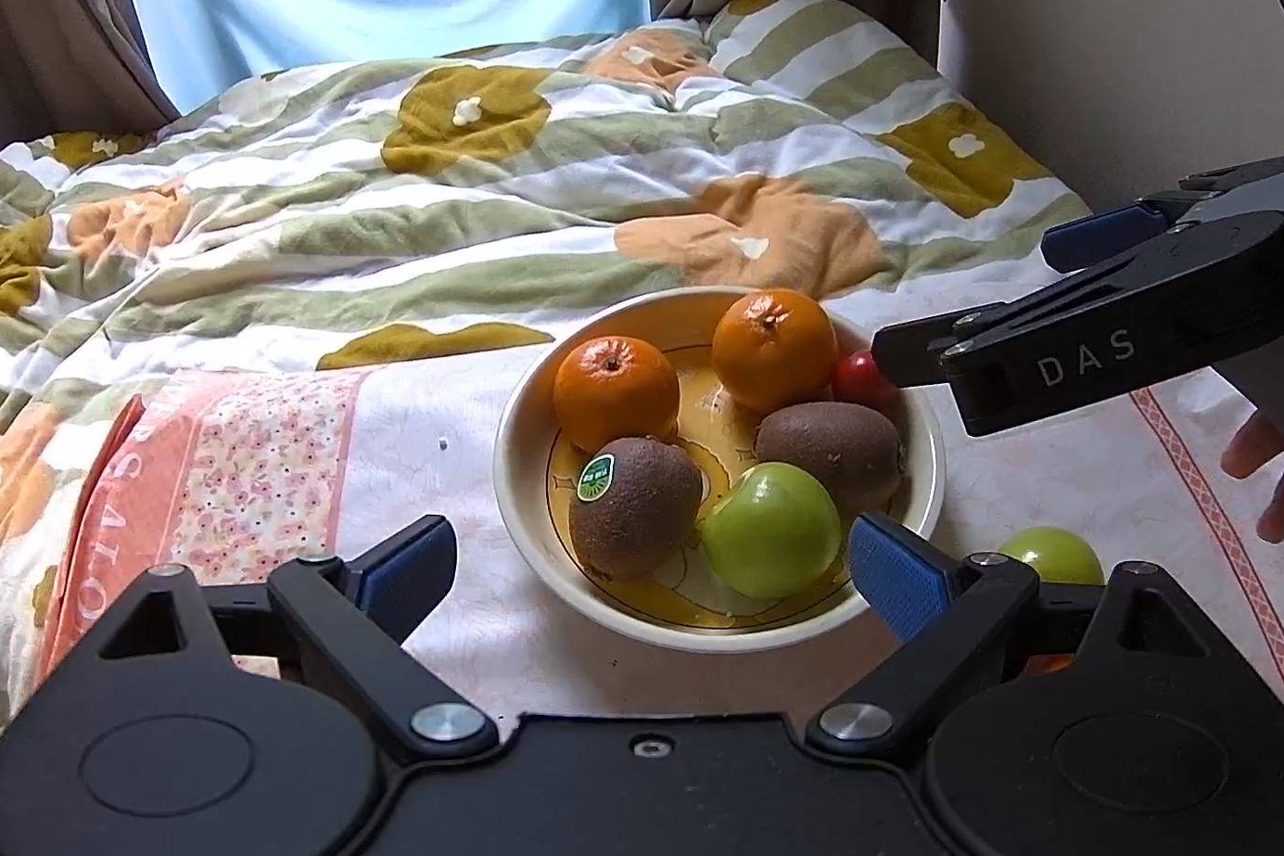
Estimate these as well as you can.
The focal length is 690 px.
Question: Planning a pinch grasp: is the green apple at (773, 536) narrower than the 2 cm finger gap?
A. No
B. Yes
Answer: A. No

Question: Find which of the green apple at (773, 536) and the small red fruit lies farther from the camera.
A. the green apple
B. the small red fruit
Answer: B. the small red fruit

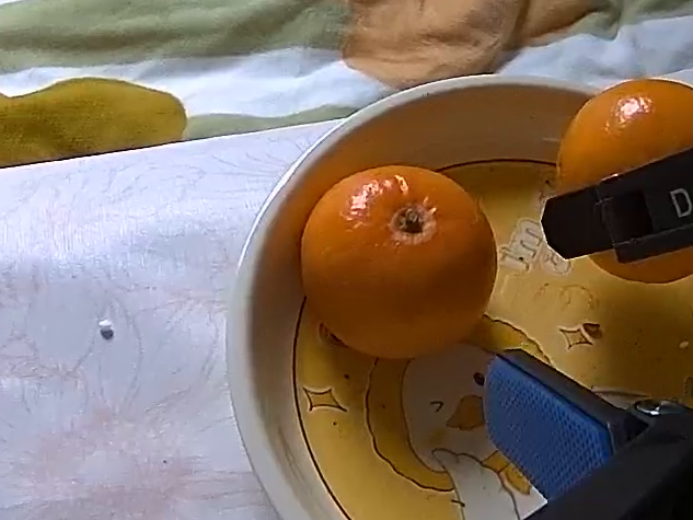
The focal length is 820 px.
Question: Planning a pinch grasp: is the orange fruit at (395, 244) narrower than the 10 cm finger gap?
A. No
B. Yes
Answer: B. Yes

